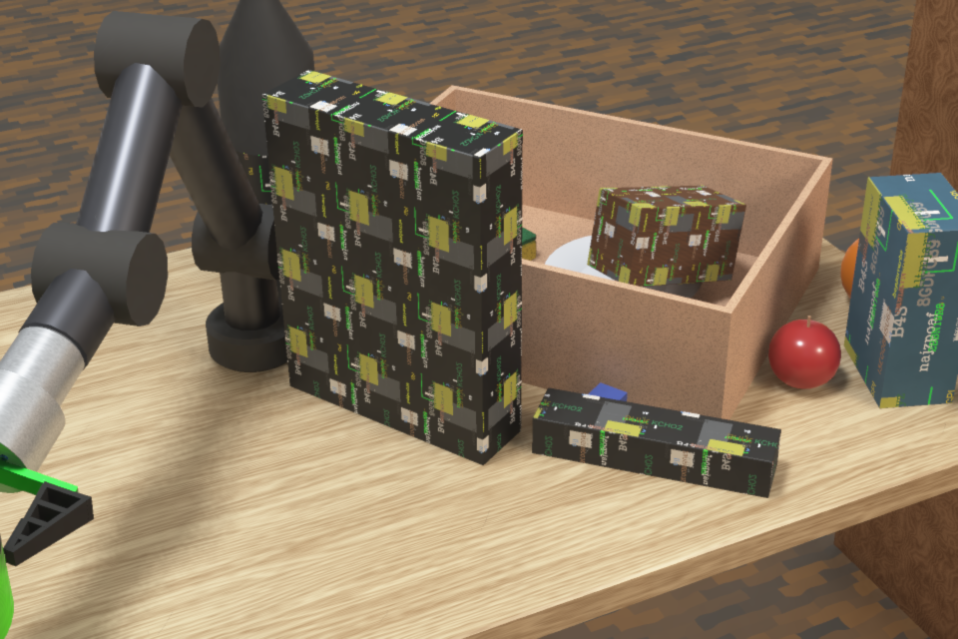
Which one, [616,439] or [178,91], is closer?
[178,91]

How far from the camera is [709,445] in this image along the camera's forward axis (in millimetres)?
1173

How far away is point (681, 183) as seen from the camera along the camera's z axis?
1483 millimetres

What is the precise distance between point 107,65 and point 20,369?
9.90 inches

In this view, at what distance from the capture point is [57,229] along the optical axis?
1.01 meters

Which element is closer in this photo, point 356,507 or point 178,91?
point 178,91

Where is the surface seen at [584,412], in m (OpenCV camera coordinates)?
(0.085, 0.075, 1.212)

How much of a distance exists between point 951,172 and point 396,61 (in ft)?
7.28

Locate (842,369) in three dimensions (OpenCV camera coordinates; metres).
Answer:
(0.320, 0.044, 1.323)

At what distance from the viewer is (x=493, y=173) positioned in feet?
3.56

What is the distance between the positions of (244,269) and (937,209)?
1.887 ft

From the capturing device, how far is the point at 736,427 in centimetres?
119.2

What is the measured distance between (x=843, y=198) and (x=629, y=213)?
1.97 metres

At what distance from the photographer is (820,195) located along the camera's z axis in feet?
4.57

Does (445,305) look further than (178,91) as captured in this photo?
Yes

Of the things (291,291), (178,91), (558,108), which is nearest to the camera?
(178,91)

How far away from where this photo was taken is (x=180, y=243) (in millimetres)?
3056

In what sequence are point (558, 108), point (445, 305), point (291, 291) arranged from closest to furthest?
point (445, 305) → point (291, 291) → point (558, 108)

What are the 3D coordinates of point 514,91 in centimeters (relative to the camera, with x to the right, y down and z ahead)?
(8.7, -55.7, 367.3)

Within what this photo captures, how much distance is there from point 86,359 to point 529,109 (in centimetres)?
66.5

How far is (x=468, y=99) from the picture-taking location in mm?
1547

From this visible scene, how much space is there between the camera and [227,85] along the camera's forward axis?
1.32m

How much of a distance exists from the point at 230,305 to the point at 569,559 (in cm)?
39.5
